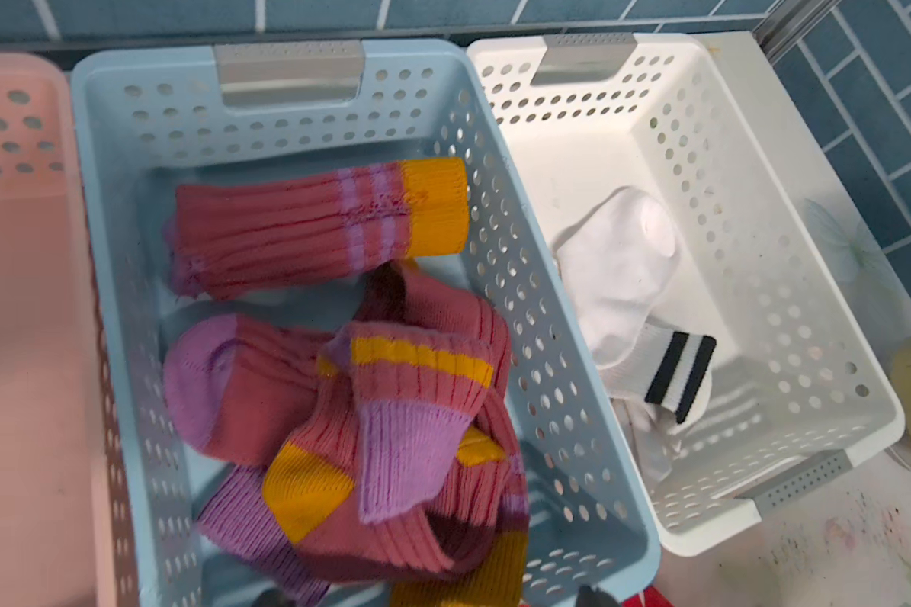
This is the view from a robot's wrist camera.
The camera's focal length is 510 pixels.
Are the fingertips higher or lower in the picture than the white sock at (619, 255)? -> lower
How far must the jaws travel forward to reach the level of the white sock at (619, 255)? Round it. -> 0.30m
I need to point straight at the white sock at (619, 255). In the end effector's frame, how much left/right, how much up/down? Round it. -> right: 0.14m; down: 0.06m
